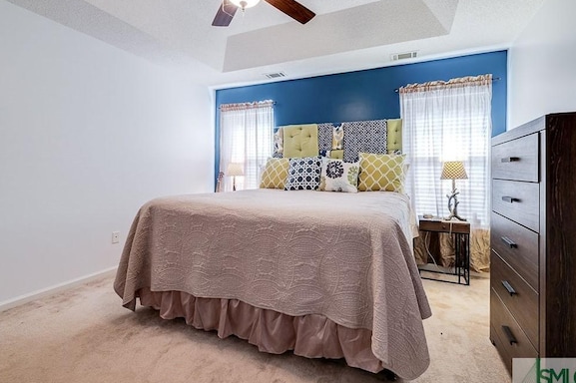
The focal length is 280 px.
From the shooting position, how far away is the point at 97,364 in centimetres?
152

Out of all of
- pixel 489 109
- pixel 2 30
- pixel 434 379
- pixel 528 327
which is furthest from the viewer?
pixel 489 109

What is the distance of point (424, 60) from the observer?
319 centimetres

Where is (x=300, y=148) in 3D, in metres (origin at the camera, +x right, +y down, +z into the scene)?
(0.18, -0.59, 3.74)

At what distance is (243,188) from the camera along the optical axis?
434 centimetres

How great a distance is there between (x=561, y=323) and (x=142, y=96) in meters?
3.89

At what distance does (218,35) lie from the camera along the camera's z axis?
324 cm

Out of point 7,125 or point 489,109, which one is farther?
point 489,109

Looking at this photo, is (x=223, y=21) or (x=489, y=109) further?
(x=489, y=109)

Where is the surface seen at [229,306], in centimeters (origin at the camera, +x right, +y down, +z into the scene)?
(-36, 70, 170)

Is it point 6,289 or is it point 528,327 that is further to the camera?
point 6,289

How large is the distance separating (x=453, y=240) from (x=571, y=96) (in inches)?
68.1

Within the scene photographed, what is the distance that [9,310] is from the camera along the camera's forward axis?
7.09 feet

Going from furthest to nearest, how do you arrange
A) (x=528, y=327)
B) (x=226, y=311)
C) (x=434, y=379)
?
(x=226, y=311), (x=434, y=379), (x=528, y=327)

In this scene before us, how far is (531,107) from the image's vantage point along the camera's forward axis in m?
2.37

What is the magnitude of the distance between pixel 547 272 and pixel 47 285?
3.38 meters

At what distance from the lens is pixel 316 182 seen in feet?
9.92

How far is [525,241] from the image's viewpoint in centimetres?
114

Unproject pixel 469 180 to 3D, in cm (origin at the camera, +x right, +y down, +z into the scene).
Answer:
(201, -13, 300)

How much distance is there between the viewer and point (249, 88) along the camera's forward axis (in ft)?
14.1

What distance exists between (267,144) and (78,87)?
88.0 inches

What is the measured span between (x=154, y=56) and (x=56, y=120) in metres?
1.27

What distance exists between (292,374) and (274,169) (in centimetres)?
231
